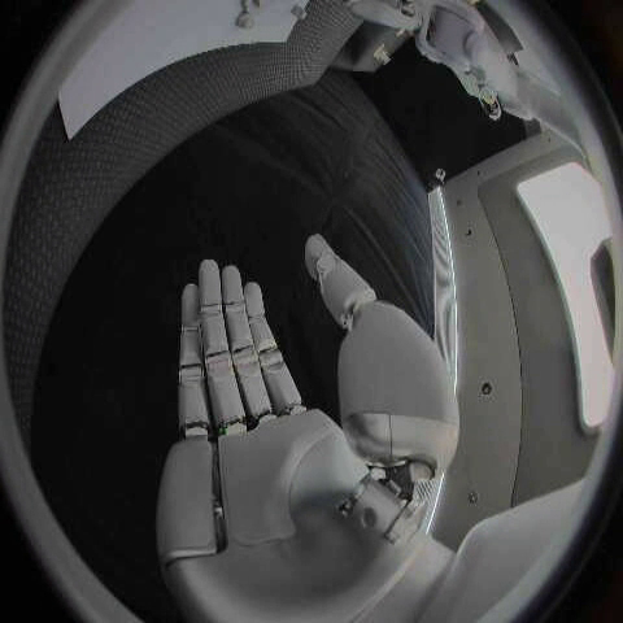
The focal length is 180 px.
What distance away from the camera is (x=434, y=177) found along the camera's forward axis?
6.666ft
